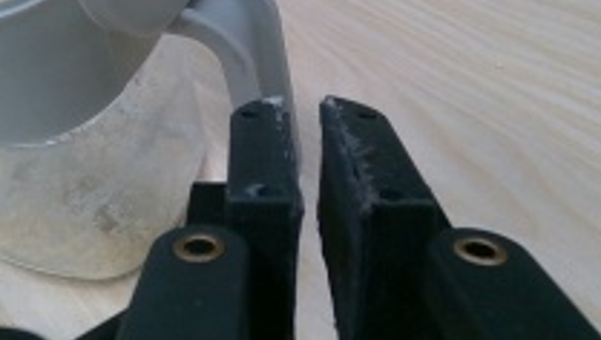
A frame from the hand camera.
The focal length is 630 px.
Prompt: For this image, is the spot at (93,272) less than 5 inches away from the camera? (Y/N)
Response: N

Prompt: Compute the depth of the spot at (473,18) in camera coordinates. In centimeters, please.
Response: 26.9 centimeters

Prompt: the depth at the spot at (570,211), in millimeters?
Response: 208 millimeters

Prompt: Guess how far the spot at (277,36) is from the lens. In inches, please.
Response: 5.4 inches

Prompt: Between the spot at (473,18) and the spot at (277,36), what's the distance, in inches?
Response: 6.2 inches

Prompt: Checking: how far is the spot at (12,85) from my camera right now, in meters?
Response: 0.125 meters

